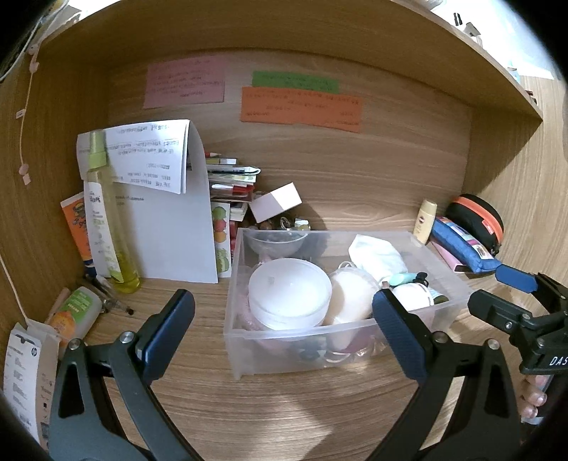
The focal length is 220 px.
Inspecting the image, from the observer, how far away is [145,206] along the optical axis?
0.774ft

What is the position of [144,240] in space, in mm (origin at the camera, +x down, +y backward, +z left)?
(15, -254, 190)

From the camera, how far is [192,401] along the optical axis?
13.3 cm

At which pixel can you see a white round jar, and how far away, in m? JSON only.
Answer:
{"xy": [289, 291], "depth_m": 0.156}

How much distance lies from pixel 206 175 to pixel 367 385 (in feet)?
0.889

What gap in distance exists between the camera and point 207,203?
23.8cm

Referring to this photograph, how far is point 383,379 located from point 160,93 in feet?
1.643

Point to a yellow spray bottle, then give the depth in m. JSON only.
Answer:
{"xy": [107, 220], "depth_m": 0.193}

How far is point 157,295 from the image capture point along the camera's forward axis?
0.247m

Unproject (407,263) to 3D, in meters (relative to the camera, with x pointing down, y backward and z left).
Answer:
(0.053, -0.298, -0.192)

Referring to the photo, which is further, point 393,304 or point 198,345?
point 198,345

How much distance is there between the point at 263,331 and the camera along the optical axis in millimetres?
137

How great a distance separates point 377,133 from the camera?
34.6 cm

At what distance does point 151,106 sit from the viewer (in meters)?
0.280

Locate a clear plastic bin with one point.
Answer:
[241,340]

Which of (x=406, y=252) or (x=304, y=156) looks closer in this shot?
(x=406, y=252)

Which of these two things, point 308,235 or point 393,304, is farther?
point 308,235

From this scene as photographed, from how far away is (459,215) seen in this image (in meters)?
0.355

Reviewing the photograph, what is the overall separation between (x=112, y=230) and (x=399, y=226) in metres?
0.518

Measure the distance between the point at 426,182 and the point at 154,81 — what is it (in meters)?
0.570
